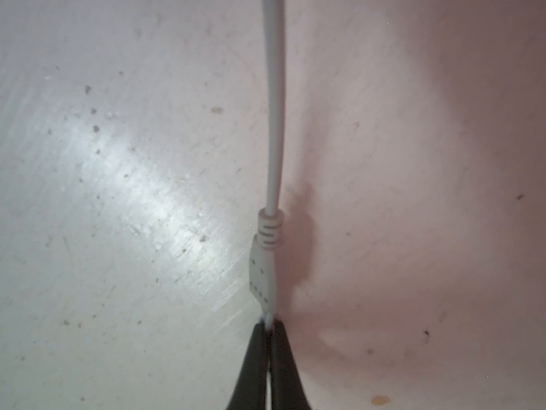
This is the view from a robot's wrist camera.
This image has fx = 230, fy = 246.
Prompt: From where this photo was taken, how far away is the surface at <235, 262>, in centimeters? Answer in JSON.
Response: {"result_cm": 8.9}

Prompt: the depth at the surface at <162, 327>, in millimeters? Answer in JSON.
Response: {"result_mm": 100}

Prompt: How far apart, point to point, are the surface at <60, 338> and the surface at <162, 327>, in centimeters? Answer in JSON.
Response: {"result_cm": 5.2}

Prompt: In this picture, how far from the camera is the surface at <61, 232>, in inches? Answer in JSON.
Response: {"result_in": 3.6}

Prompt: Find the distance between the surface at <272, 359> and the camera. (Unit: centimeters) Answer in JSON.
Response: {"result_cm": 7.3}

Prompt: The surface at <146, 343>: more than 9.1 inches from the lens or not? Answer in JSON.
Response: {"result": false}

